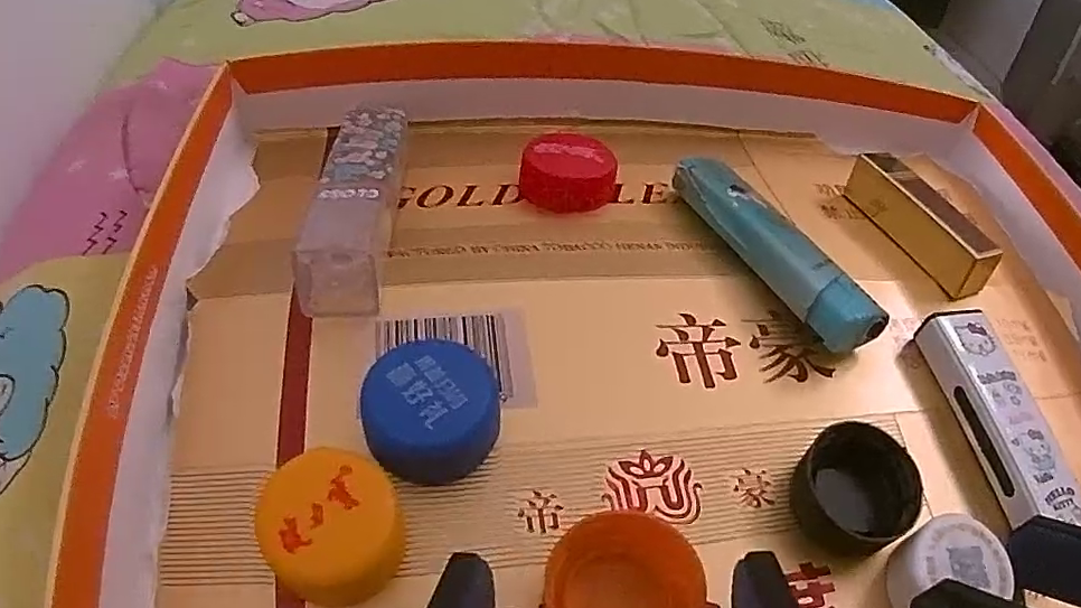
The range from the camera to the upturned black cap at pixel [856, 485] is 15 centimeters.
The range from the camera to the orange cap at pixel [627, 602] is 13 centimeters.
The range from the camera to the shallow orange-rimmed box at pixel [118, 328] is 12 centimeters.
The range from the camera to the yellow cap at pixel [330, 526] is 12 centimeters.
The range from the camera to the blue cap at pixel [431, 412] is 13 centimeters.
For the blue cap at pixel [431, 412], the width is 3 centimeters.
